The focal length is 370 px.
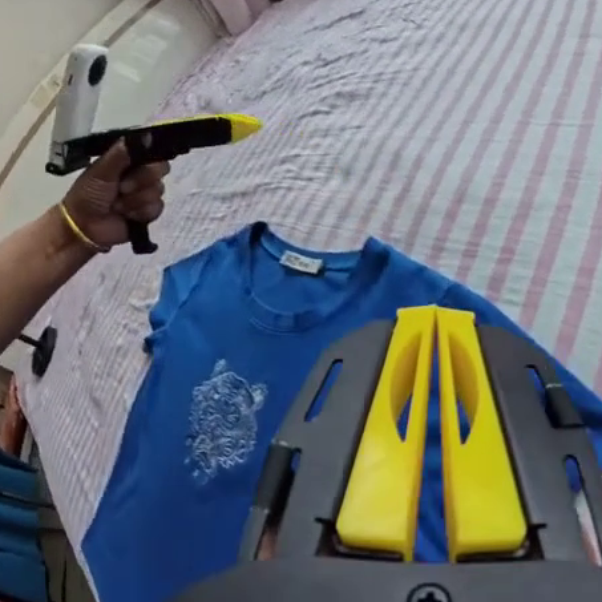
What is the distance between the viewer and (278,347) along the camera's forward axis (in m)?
0.473

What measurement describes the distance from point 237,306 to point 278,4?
6.349 ft

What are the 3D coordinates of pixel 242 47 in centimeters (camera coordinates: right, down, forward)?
(-35.1, -114.7, 153.6)

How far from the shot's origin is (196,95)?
1.537m

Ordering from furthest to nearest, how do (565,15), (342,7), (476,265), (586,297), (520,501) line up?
(342,7)
(565,15)
(476,265)
(586,297)
(520,501)

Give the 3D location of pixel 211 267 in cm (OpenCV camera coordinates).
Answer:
(-16.2, -5.9, 68.1)

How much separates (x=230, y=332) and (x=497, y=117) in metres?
0.480

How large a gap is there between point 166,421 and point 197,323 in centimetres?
16.5

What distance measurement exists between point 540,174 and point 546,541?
404 mm

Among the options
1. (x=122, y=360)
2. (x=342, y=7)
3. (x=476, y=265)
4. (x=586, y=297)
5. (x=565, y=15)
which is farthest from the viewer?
(x=342, y=7)

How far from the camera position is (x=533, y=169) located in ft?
1.121

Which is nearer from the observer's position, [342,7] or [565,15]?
[565,15]

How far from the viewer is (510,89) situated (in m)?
0.417

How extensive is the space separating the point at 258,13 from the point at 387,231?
6.745ft

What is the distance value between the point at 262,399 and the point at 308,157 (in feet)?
1.381

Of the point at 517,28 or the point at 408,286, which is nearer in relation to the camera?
the point at 408,286

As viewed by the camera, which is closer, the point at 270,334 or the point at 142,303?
the point at 270,334

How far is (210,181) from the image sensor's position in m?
0.907

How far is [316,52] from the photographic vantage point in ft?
3.038

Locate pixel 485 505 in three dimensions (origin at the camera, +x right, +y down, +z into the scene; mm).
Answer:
(31, 38, 55)

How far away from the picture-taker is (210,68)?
167.1 centimetres

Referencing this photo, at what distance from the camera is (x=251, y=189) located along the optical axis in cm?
73.9

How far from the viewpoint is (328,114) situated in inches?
26.81
